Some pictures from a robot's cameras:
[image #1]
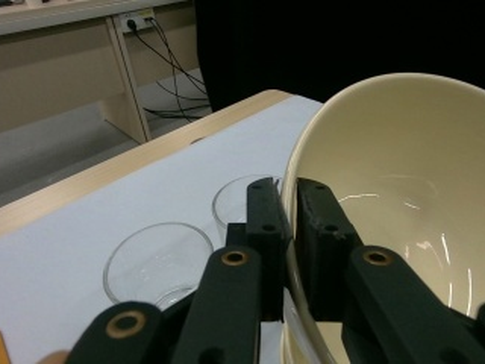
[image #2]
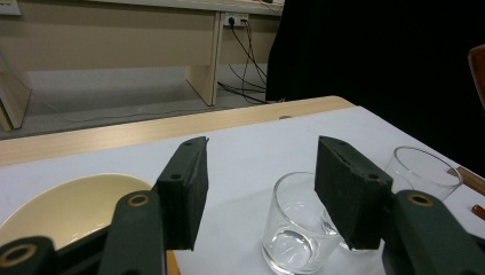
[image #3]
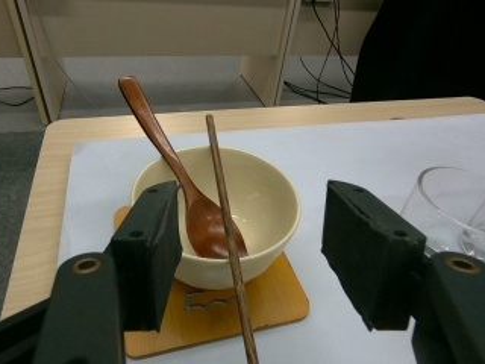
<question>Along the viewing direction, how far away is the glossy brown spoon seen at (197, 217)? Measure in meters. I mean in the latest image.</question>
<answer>0.25 m</answer>
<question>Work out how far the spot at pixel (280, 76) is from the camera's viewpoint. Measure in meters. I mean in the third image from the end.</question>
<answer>1.55 m</answer>
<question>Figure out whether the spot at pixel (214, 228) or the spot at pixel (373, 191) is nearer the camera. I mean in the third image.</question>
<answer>the spot at pixel (214, 228)</answer>
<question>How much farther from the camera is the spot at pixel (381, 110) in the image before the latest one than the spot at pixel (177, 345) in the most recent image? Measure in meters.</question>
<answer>1.07 m</answer>
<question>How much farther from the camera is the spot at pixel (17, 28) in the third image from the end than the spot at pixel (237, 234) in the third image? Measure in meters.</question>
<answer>1.03 m</answer>
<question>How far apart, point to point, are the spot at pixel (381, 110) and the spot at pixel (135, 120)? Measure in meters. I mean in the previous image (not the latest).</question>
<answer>1.49 m</answer>
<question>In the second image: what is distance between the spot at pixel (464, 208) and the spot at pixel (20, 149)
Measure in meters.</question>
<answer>0.67 m</answer>
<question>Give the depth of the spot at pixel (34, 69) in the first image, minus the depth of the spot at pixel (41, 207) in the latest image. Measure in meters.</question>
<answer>1.08 m</answer>
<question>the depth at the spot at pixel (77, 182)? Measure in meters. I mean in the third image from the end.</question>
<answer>0.49 m</answer>
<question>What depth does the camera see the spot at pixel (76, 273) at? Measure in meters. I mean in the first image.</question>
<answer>0.33 m</answer>
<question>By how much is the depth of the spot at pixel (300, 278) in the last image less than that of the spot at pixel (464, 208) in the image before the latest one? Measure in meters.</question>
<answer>0.09 m</answer>
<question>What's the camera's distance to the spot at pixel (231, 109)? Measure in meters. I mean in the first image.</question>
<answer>0.66 m</answer>
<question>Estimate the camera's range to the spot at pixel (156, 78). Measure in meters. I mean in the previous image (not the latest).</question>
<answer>2.25 m</answer>
